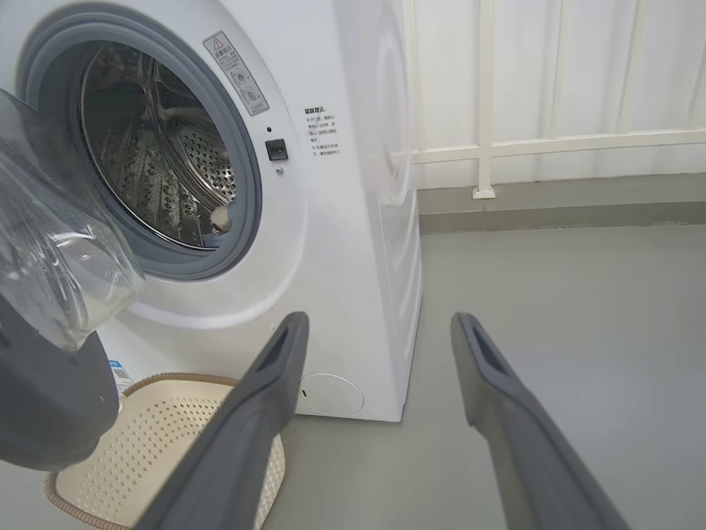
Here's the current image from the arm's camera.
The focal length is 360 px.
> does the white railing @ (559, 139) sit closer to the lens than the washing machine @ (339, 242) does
no
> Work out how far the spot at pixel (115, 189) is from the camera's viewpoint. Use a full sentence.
In this image, the depth of the spot at pixel (115, 189) is roughly 21.4 inches.
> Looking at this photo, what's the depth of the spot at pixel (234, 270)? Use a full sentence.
Judging by eye, the spot at pixel (234, 270) is 19.1 inches from the camera.
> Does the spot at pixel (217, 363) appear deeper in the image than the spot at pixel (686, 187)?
no
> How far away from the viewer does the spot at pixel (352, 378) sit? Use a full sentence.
The spot at pixel (352, 378) is at a depth of 19.6 inches.
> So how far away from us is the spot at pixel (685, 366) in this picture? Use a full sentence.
The photo places the spot at pixel (685, 366) at a depth of 20.6 inches.
